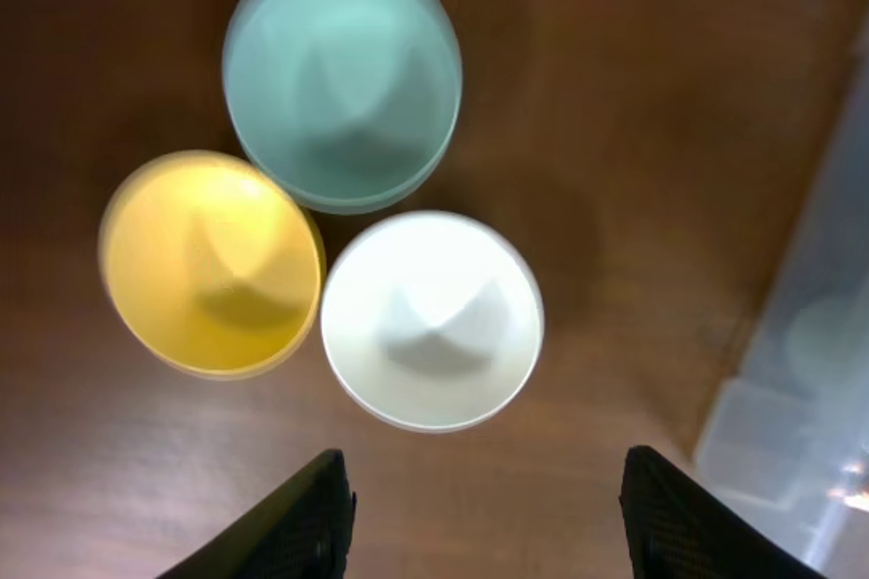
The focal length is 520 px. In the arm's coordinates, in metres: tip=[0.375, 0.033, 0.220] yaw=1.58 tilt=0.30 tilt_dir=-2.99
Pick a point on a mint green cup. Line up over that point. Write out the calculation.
Mint green cup: pixel (341, 66)
Going straight down, the gripper lands at: (507, 291)
Offset right in the picture: about -0.097 m
Offset up in the picture: about 0.126 m
Picture right, in the arm's axes = (cos(yaw), sin(yaw)) = (cos(1.58), sin(1.58)) = (-0.009, 1.000)
Picture up, in the arm's axes = (-sin(yaw), cos(yaw)) = (-1.000, -0.009)
Move = offset right * picture right + offset up * picture up = -0.097 * (-0.009, 1.000) + 0.126 * (-1.000, -0.009) = (-0.125, -0.098) m
Target = tip + move = (0.375, 0.033) + (-0.125, -0.098) = (0.250, -0.065) m
Length of the move = sqrt((-0.125)^2 + (-0.098)^2) = 0.159 m
Lined up already (within 0.02 m)? 0.159 >= 0.02, so no
